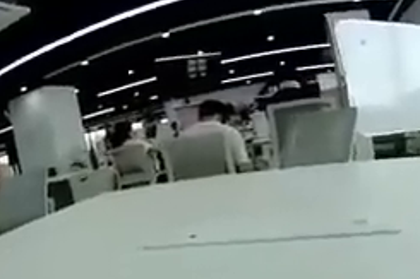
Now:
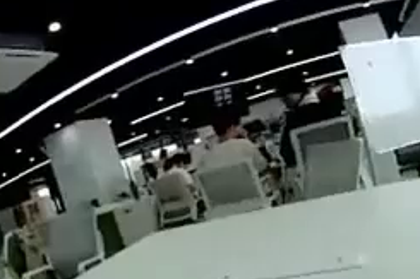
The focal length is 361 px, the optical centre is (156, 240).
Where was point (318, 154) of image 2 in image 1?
[304, 124]
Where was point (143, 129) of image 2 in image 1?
[110, 102]
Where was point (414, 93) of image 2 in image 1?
[401, 84]
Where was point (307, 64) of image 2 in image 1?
[286, 53]
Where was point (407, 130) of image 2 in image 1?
[388, 120]
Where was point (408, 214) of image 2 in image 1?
out of view
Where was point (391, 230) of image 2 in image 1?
[418, 197]
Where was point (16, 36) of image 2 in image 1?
out of view
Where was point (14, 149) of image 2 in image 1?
out of view
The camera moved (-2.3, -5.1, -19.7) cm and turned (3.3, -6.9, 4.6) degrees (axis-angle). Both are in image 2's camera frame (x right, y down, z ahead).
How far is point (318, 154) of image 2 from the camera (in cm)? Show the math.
Same point in image 1: (304, 124)
Lens distortion: too large to triangulate
Depth: about 129.1 cm
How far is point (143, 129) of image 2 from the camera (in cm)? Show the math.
Same point in image 1: (110, 102)
Lens distortion: too large to triangulate
Depth: about 556.8 cm
